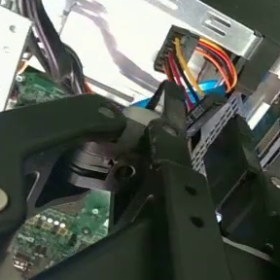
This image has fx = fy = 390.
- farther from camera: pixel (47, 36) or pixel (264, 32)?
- pixel (47, 36)
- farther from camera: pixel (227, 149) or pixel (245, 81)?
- pixel (245, 81)
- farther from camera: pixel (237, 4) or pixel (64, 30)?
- pixel (64, 30)
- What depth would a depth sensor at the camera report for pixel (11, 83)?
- approximately 182 mm
